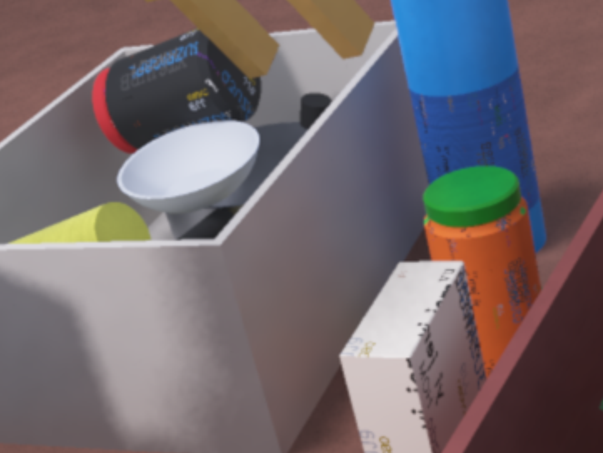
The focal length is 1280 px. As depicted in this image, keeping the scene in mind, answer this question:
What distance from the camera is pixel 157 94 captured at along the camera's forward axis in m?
1.100

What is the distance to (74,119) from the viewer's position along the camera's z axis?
46.07 inches

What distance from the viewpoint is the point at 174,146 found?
110.4 centimetres

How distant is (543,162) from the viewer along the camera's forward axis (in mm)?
1207

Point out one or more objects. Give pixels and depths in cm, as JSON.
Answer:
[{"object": "bowl", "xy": [191, 166], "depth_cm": 110.1}, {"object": "bottle", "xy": [460, 47], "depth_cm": 96.7}]

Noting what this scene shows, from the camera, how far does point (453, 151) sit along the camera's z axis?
3.308 ft
